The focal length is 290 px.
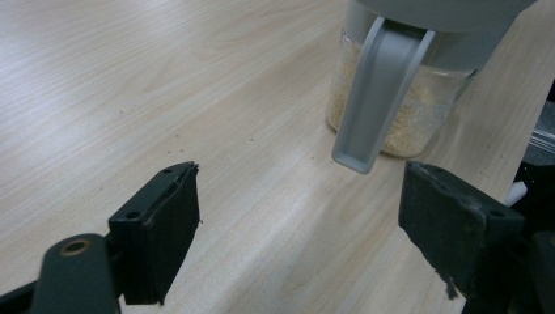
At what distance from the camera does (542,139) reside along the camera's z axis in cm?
107.4

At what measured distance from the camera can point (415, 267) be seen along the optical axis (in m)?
0.143

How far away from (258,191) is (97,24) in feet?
0.850

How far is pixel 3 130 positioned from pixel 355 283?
0.245 metres

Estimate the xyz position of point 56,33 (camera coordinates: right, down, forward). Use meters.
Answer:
(-0.213, -0.120, 0.272)

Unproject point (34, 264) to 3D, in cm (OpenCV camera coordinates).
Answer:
(-12.0, 5.3, 13.9)

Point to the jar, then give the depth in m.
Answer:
(398, 98), 0.117 m

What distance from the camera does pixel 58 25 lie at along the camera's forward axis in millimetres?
281

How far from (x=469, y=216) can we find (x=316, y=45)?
0.237m

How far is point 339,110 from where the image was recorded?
0.179m

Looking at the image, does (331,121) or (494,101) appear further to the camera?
(494,101)

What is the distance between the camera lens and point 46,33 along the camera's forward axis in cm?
27.1

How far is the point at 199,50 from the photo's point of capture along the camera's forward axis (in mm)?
259

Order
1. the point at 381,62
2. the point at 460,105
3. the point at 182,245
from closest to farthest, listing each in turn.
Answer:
the point at 182,245 → the point at 381,62 → the point at 460,105

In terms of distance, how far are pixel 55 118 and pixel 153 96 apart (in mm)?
68

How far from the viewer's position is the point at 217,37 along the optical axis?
0.902 feet

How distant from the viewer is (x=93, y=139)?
7.51 inches
